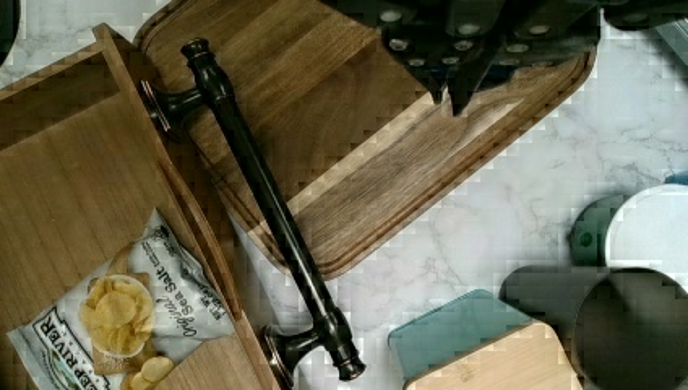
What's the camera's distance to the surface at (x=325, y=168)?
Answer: That's 48.6 centimeters.
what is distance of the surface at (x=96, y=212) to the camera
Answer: The surface at (x=96, y=212) sits about 47.0 centimeters away.
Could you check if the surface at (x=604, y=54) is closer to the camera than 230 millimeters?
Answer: No
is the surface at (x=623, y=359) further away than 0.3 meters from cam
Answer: Yes
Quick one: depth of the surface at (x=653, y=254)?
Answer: Roughly 43.0 centimeters.
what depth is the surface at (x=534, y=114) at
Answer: 49.2 centimeters from the camera.
